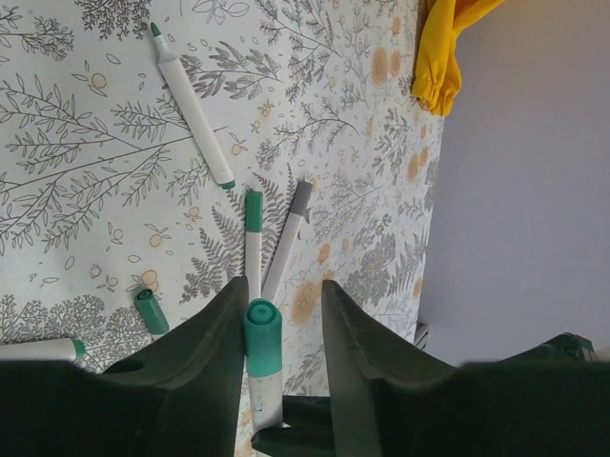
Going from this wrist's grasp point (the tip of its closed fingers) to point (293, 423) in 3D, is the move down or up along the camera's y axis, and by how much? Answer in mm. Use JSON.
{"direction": "down", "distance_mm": 63}

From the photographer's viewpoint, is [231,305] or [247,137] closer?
[231,305]

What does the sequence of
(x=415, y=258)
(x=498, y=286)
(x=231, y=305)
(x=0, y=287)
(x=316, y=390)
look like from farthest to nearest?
1. (x=498, y=286)
2. (x=415, y=258)
3. (x=316, y=390)
4. (x=0, y=287)
5. (x=231, y=305)

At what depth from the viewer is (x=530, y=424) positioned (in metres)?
0.031

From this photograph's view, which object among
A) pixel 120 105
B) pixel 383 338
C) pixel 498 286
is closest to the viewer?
pixel 383 338

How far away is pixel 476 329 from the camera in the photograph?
780 mm

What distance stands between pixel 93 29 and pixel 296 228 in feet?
0.702

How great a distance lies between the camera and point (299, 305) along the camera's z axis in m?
0.413

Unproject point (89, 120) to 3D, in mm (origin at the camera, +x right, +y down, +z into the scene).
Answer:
(-111, -55, 206)

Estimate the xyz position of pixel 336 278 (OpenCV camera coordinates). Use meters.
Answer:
(0.036, 0.057, 0.467)

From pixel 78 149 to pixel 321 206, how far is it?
0.244m

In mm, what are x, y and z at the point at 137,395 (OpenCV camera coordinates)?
(-18, 18, 43)

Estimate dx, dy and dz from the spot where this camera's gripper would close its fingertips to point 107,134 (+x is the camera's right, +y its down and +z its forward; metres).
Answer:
(-0.099, -0.070, 0.066)

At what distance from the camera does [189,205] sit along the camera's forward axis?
27.1 cm

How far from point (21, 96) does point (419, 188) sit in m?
0.543

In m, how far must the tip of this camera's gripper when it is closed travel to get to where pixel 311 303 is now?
0.289

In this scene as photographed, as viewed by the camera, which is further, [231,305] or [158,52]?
[158,52]

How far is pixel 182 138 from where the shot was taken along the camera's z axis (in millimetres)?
256

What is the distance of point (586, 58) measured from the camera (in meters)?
0.583

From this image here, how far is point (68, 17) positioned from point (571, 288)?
2.454ft

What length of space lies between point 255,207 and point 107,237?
116mm

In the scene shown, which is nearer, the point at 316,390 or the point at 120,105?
the point at 120,105

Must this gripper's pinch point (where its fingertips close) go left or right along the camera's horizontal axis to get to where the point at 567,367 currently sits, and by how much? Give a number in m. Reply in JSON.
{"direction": "right", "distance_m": 0.029}

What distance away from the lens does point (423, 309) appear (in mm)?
832

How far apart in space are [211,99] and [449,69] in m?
0.367

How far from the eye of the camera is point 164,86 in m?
0.237

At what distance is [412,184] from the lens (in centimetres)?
60.1
